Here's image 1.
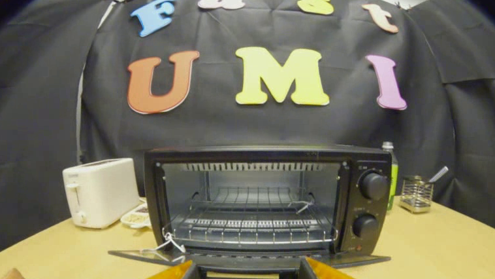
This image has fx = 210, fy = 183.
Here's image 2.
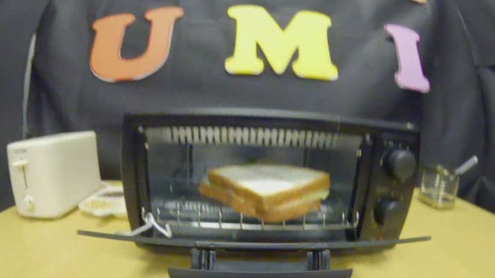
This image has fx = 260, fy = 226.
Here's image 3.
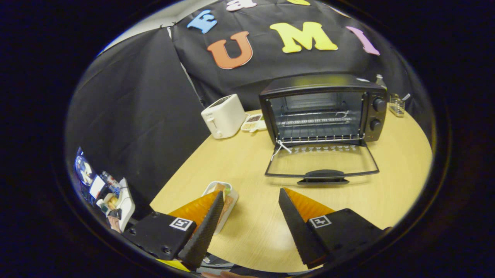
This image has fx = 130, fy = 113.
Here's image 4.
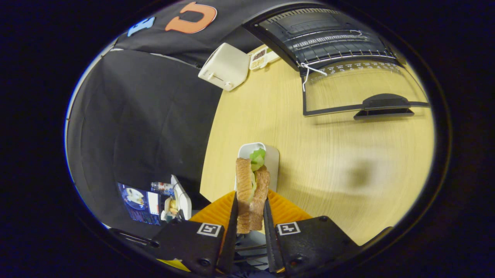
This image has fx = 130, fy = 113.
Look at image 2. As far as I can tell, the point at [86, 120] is 69.3 centimeters from the camera.
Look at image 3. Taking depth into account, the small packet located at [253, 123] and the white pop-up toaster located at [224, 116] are 15.9 centimeters apart.
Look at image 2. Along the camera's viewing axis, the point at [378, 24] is 78.8 centimeters out.
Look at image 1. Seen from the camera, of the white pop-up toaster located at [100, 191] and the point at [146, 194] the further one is the white pop-up toaster located at [100, 191].
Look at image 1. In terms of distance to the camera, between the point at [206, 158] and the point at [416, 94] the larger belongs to the point at [416, 94].
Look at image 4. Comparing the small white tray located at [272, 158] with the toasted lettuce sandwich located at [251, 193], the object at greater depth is the small white tray.
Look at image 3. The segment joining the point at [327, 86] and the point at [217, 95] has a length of 75.5 centimeters.
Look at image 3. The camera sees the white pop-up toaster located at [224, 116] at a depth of 49.5 centimeters.
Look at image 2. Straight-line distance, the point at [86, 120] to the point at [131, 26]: 37.3 centimeters.
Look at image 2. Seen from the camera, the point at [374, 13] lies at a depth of 79.5 centimeters.
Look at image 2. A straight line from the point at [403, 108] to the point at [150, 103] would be 78.1 centimeters long.
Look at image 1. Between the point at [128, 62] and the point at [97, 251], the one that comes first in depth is the point at [97, 251].
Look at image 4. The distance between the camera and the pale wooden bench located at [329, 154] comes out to 17.5 centimeters.
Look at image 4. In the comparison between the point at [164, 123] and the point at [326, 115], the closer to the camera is the point at [326, 115].
